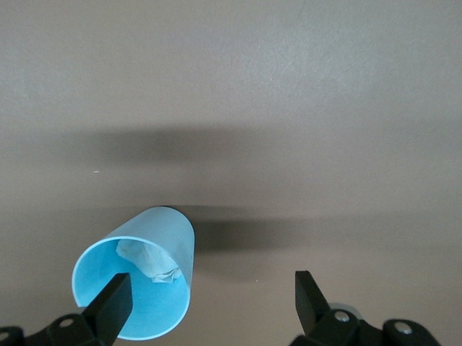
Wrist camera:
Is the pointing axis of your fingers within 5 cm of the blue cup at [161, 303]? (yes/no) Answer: no
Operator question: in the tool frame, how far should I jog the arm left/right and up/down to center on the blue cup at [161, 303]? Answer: 4.3 cm left and 4.4 cm down
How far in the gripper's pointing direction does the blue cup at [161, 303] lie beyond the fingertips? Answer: 4.4 cm
